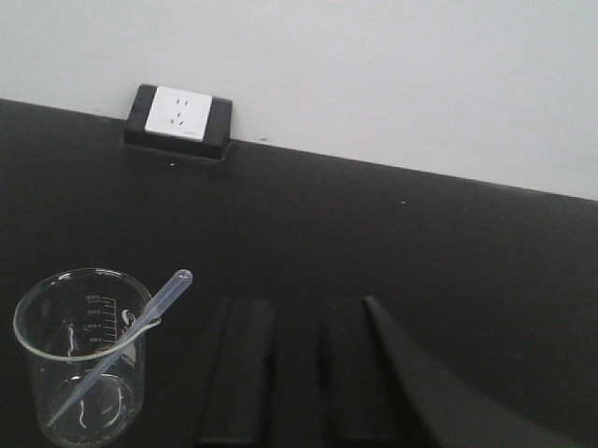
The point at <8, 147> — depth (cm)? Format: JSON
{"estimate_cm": 62.7}
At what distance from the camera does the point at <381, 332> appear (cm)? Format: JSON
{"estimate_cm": 9.5}
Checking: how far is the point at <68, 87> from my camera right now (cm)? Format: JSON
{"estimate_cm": 74.8}
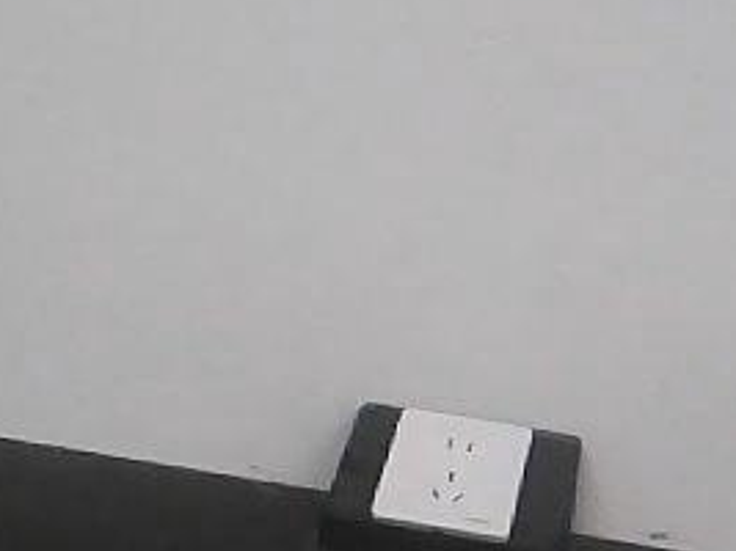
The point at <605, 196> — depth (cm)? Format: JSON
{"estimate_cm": 82.7}
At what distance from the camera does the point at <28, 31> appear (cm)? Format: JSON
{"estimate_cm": 90.1}
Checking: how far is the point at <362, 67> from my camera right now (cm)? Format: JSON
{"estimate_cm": 84.9}
